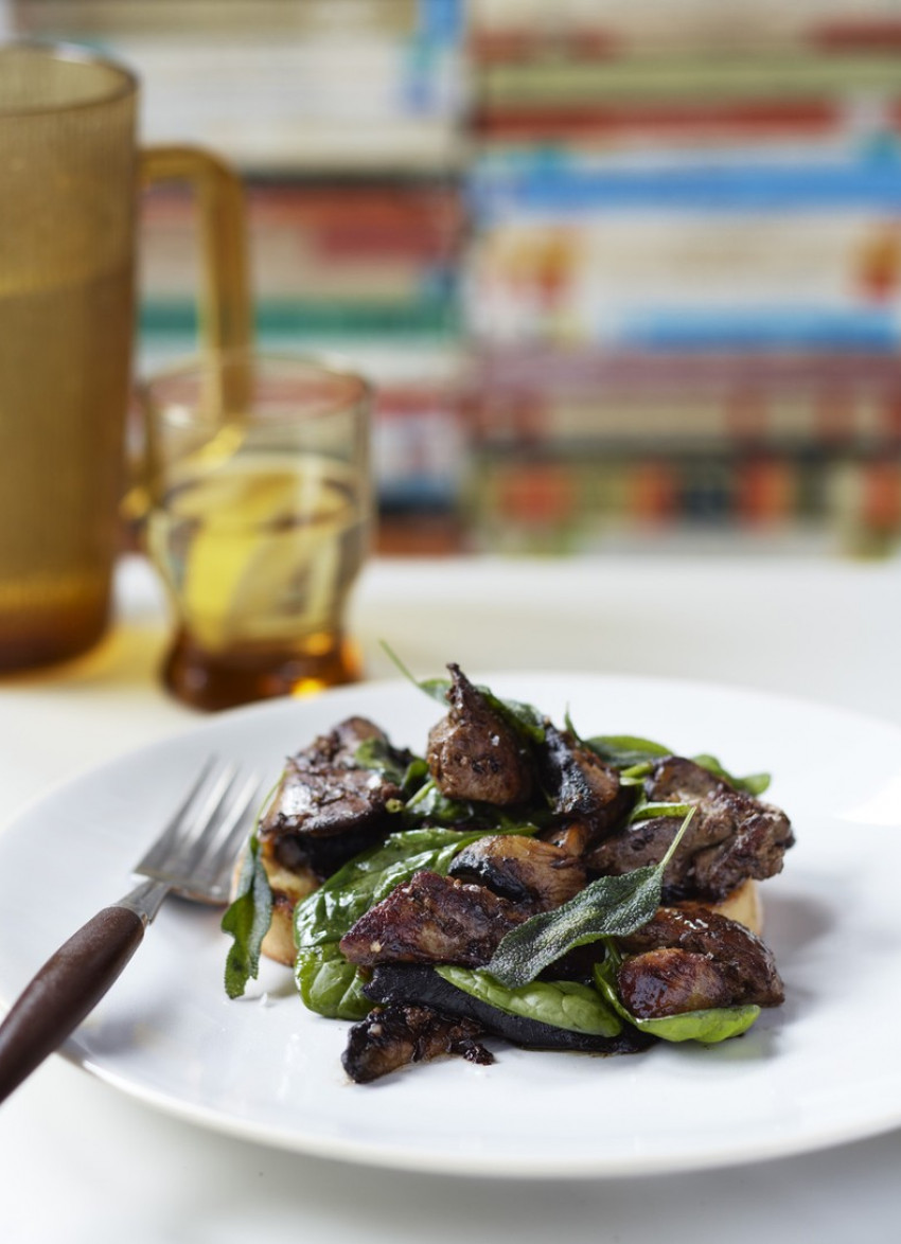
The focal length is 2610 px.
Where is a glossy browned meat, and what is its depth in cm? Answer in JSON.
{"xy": [706, 841], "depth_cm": 56.4}
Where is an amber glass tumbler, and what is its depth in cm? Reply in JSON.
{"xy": [258, 521], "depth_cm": 73.9}
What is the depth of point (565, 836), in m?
0.560
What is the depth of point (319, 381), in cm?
77.3
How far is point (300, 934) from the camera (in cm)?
56.0
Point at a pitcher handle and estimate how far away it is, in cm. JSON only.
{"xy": [214, 237], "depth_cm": 80.3}
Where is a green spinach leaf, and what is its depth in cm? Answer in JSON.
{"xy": [373, 881], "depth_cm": 56.6}
